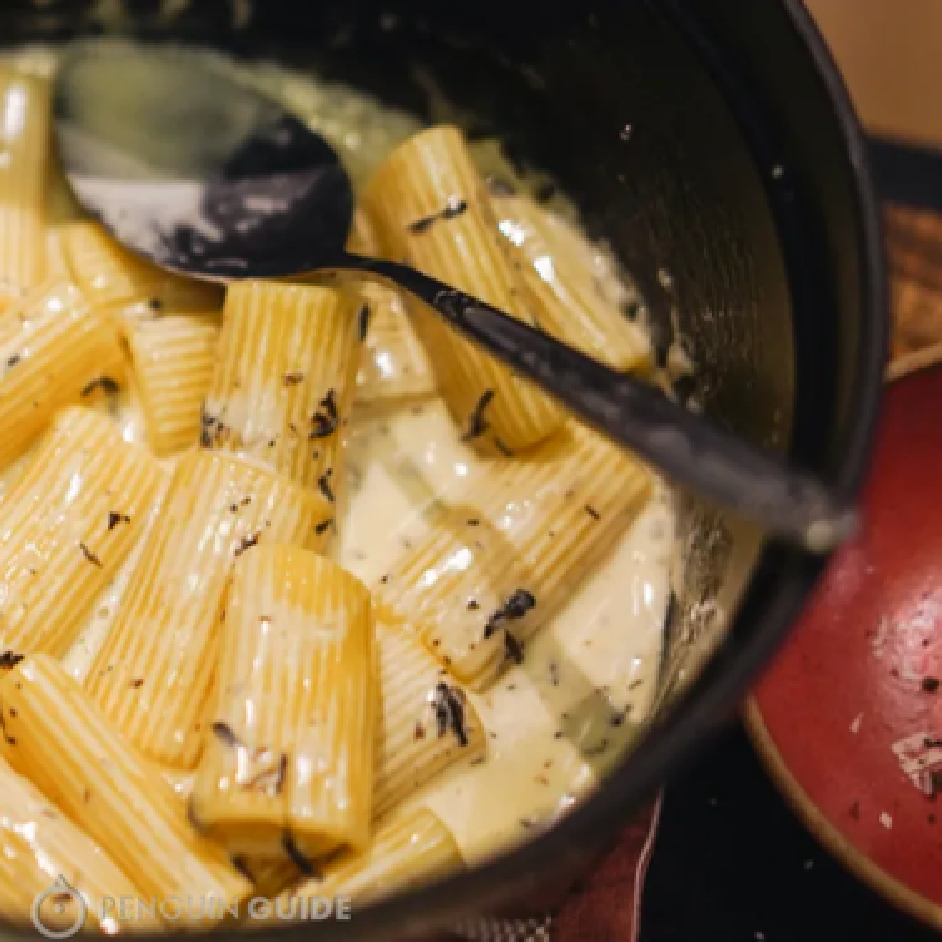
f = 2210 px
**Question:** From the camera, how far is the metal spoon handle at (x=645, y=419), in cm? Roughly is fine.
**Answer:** The metal spoon handle at (x=645, y=419) sits about 25 centimeters away.

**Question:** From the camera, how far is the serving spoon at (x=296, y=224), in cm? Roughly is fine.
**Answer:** The serving spoon at (x=296, y=224) sits about 33 centimeters away.

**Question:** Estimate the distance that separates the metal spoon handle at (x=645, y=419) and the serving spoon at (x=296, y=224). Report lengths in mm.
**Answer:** Best guess: 91 millimeters.

